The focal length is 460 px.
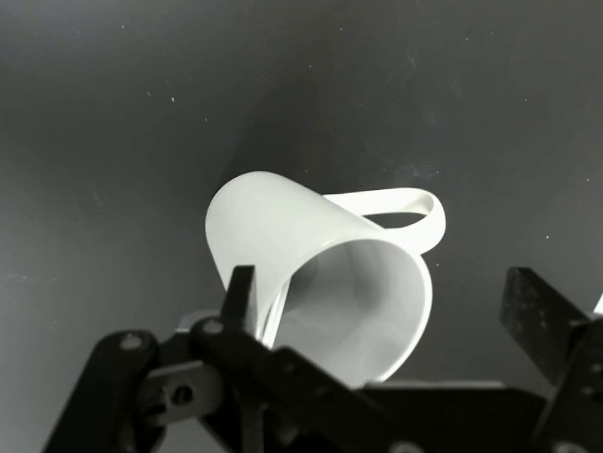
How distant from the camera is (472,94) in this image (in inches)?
13.39

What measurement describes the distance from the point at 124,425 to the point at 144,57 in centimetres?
21.4

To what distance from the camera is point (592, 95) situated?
1.273 feet

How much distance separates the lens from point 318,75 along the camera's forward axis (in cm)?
28.9

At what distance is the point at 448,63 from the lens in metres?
0.323

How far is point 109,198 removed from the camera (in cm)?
26.6

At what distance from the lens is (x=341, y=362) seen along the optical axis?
23.0 cm

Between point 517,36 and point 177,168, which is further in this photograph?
point 517,36

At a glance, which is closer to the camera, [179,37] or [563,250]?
[179,37]

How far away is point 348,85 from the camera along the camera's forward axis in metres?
0.299

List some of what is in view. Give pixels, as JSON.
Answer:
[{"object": "loop handle", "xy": [434, 225]}, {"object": "thin straight handle", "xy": [276, 315]}]

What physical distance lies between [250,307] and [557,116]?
0.353 metres

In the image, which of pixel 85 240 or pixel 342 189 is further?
pixel 342 189

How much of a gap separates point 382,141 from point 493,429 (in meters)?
0.258

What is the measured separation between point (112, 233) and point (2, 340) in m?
0.090

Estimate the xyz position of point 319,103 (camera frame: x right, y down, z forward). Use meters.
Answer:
(0.011, -0.079, 0.295)

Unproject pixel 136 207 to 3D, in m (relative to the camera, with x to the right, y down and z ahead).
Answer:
(-0.098, -0.011, 0.274)

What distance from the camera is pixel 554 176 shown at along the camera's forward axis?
1.327 feet
